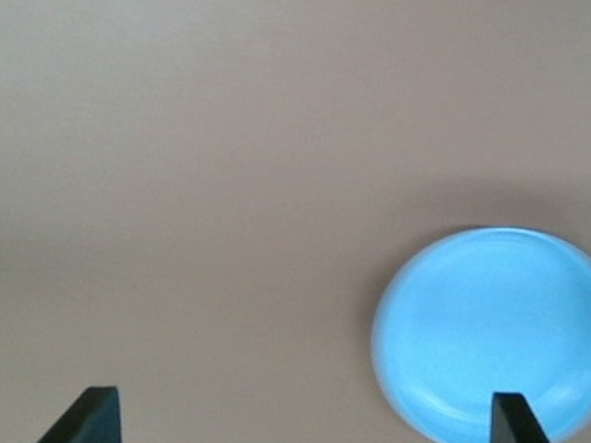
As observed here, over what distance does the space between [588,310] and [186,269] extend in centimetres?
34.3

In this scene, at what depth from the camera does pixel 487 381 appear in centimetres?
54.4

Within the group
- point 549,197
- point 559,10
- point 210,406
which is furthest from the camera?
point 210,406

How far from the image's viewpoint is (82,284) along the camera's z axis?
1.888 ft

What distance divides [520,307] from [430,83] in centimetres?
20.4

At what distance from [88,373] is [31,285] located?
93 millimetres

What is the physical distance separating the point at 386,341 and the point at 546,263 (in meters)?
0.150

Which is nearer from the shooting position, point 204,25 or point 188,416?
point 204,25

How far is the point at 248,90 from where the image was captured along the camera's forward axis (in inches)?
20.47

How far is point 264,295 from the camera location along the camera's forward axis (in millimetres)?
556

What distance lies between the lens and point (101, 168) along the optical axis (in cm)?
55.0

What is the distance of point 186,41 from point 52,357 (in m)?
0.307

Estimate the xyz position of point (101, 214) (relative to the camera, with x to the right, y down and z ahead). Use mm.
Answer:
(-165, -7, 559)

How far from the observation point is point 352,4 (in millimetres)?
494

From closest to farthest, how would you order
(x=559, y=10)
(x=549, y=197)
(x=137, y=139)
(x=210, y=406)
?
(x=559, y=10), (x=549, y=197), (x=137, y=139), (x=210, y=406)

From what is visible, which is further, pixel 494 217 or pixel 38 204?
pixel 38 204

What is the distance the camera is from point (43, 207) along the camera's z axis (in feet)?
1.854

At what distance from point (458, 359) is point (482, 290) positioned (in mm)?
64

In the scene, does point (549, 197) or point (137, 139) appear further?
point (137, 139)

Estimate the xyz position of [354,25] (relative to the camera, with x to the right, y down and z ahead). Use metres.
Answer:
(0.048, -0.159, 0.498)

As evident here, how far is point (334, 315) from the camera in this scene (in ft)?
1.810

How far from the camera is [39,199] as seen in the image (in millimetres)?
564

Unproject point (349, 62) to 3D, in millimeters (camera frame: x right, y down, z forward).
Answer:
(44, -130, 505)
